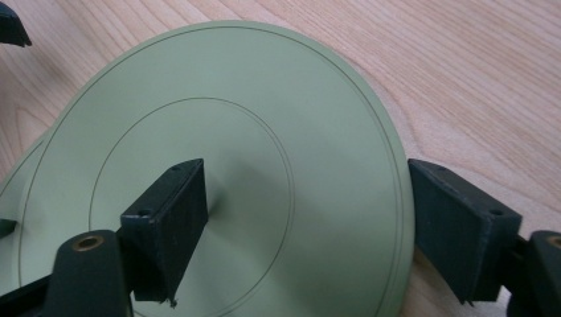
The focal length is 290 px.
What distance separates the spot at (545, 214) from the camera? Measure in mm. 96mm
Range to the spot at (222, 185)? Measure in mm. 95mm
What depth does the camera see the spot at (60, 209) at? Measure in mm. 114mm
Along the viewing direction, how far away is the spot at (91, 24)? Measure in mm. 168mm
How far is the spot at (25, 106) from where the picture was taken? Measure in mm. 163mm
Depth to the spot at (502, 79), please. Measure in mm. 110mm
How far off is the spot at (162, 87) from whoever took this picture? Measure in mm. 110mm
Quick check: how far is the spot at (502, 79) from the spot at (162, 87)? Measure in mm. 131mm
